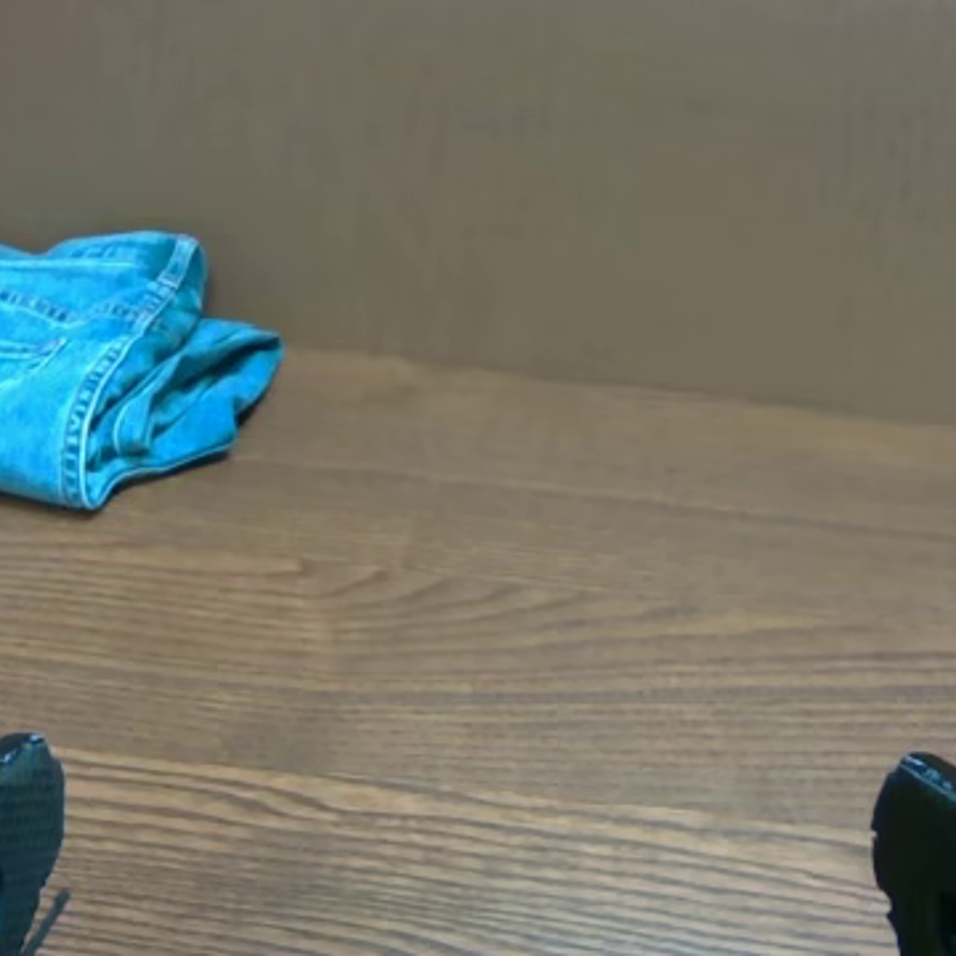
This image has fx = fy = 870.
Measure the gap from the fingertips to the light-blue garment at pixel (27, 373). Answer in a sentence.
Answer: The distance from the fingertips to the light-blue garment is 0.425 meters.
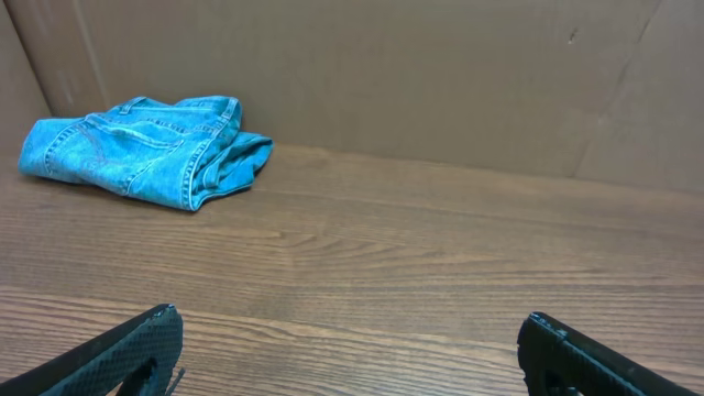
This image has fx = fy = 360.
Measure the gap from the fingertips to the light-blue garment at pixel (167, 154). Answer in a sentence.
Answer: The distance from the fingertips to the light-blue garment is 0.425 meters.
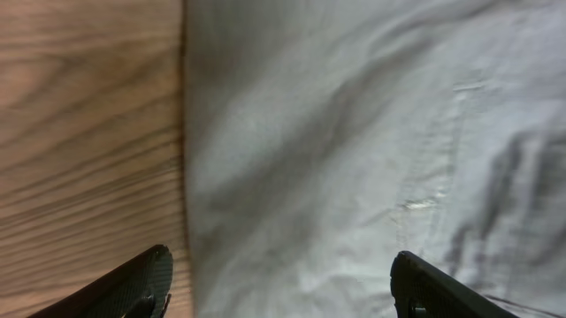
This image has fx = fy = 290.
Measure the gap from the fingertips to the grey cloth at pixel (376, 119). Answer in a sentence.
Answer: The distance from the fingertips to the grey cloth is 0.116 meters.
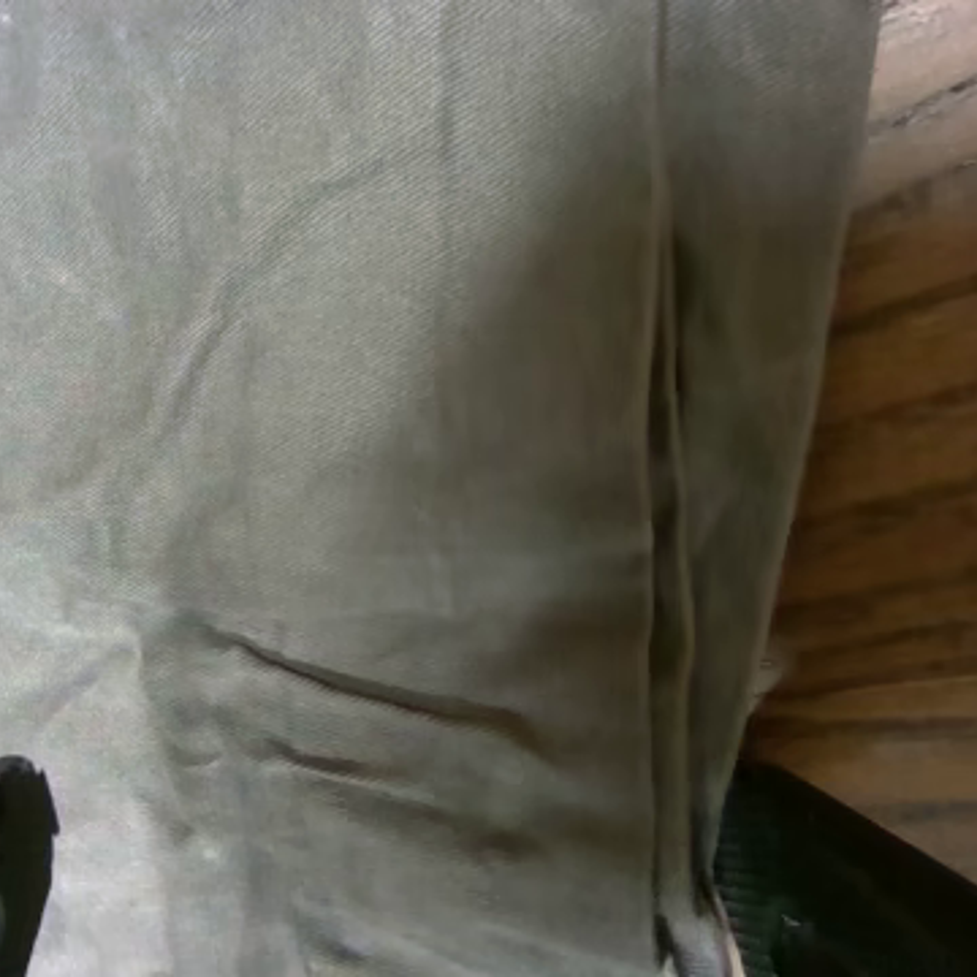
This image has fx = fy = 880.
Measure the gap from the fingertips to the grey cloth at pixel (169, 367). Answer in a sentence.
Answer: The distance from the fingertips to the grey cloth is 0.058 meters.
